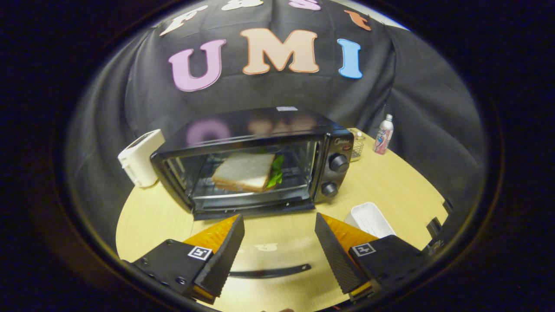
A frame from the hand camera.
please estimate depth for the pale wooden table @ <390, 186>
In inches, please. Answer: about 13.4 in
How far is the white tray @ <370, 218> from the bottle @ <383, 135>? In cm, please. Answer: about 42.0 cm
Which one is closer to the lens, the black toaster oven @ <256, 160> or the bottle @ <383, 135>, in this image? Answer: the black toaster oven
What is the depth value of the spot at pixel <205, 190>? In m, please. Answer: about 0.284 m
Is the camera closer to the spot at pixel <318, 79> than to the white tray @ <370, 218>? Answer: nope
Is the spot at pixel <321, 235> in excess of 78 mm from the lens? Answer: yep
